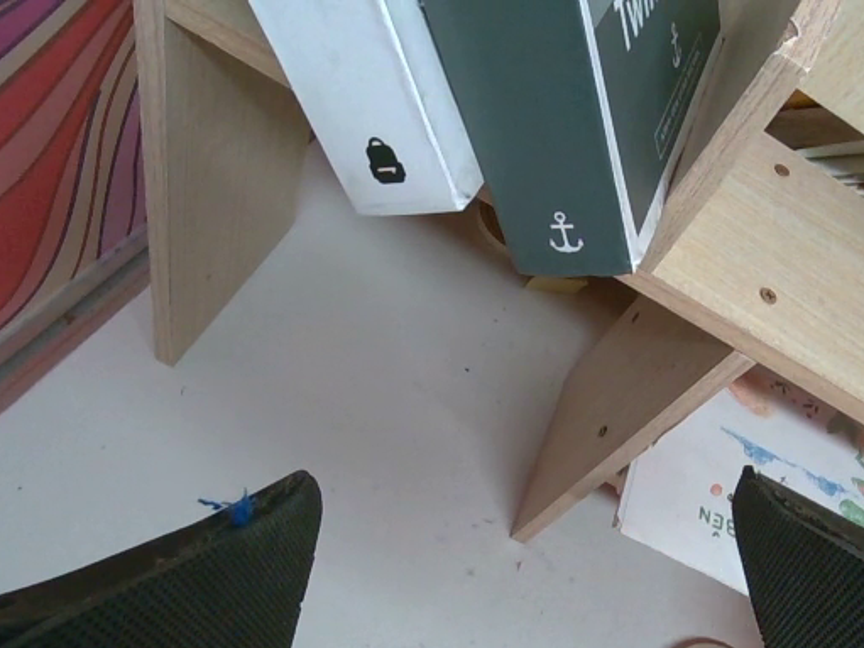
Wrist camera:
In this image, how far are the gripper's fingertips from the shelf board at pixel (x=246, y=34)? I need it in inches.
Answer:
7.2
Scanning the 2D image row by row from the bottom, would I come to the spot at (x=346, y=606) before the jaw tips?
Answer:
yes
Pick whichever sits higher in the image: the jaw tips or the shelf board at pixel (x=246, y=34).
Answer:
the shelf board at pixel (x=246, y=34)
